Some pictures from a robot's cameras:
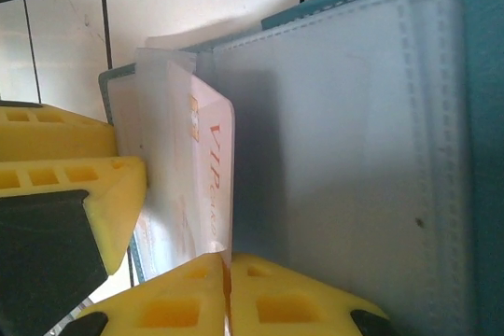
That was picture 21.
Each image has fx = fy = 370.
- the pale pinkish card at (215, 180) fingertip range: 24 mm
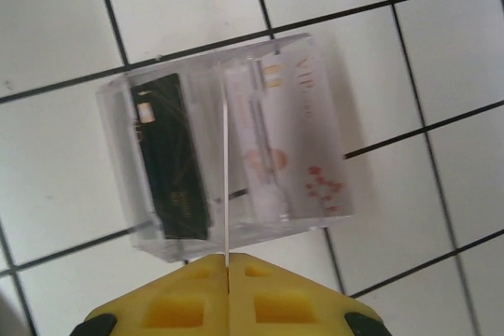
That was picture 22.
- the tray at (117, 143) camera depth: 232 mm
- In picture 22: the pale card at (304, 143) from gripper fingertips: 119 mm
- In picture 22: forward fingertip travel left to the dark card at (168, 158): 110 mm
